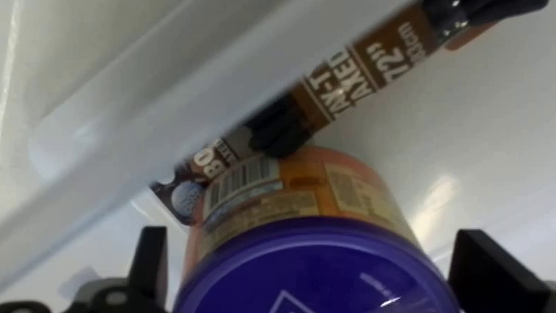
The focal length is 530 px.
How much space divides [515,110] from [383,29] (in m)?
0.07

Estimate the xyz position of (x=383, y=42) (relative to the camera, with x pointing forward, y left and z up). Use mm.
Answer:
(182, -34, 37)

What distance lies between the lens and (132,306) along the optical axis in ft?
0.35

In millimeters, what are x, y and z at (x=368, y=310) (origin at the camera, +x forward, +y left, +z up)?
(165, -28, -48)

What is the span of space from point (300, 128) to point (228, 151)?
3.6 cm

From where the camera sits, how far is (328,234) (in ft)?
0.51

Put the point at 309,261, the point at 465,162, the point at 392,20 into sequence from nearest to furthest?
the point at 309,261
the point at 392,20
the point at 465,162

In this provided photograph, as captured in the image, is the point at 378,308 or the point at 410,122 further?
the point at 410,122

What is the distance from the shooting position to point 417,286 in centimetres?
16.2

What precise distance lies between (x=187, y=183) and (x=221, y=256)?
0.07m

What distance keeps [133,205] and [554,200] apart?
0.576 ft

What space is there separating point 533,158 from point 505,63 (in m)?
0.04

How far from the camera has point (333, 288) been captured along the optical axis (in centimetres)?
16.3

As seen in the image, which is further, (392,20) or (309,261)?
(392,20)

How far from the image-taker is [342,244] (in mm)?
157

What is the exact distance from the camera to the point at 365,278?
6.36 inches

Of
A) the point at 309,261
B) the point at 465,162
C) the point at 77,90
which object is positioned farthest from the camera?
the point at 465,162

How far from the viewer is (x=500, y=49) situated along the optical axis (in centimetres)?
21.0

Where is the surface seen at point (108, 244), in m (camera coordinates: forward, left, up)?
(0.229, 0.076, -0.040)

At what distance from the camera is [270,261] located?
15.9cm

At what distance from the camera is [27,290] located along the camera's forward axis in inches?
9.27

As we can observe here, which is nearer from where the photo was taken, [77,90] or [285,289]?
[285,289]

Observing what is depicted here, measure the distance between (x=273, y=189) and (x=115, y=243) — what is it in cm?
9.1
